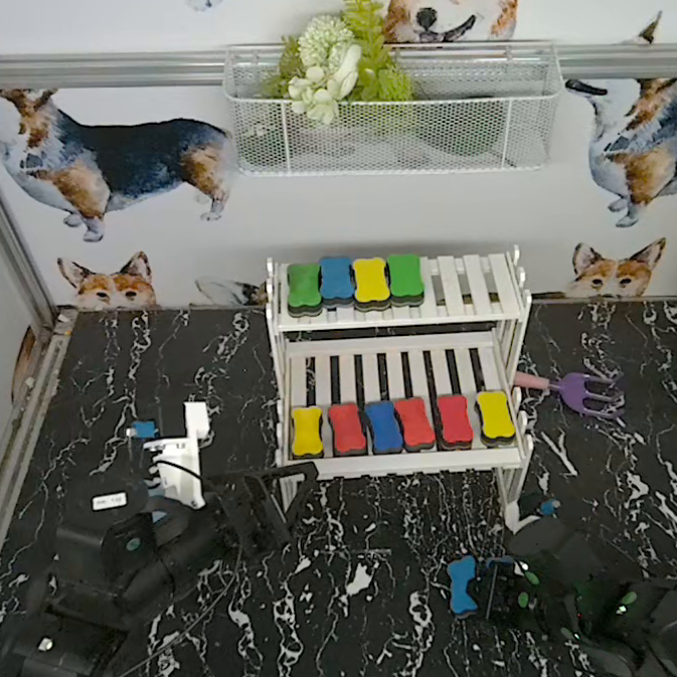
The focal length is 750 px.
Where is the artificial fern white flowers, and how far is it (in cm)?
(332, 62), 80.6 cm
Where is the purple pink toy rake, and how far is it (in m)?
(578, 387), 1.131 m
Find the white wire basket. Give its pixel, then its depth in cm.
(464, 94), 95.5 cm
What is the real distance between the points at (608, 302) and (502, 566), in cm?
62.3
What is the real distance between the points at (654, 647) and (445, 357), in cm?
47.2
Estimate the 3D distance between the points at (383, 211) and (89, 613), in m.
0.760
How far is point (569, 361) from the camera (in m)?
1.174
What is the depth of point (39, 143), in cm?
103.9
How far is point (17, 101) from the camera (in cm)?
99.1
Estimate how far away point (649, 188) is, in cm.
112.4
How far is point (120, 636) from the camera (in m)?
0.539
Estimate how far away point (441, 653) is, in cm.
87.5
